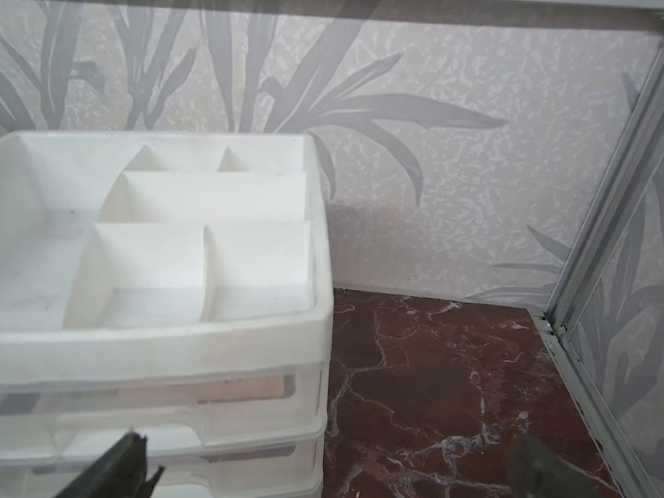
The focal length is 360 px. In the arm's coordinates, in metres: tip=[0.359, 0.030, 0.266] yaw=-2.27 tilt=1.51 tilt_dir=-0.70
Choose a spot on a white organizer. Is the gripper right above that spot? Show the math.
White organizer: pixel (83, 257)
Going straight down, the gripper lands: below the picture
Offset right in the picture ≈ -0.133 m
Offset up in the picture ≈ 0.110 m
Picture right, in the arm's axes = (cos(yaw), sin(yaw)) = (cos(-2.27), sin(-2.27)) = (-0.644, -0.765)
Picture up, in the arm's axes = (-sin(yaw), cos(yaw)) = (0.765, -0.644)
Move = offset right × picture right + offset up × picture up = -0.133 × (-0.644, -0.765) + 0.110 × (0.765, -0.644) = (0.170, 0.031) m
New position = tip + move = (0.359, 0.030) + (0.170, 0.031) = (0.529, 0.061) m
Length of the move = √(0.170² + 0.031²) = 0.173 m
Lined up (within 0.02 m)? 0.173 ≥ 0.02, so no
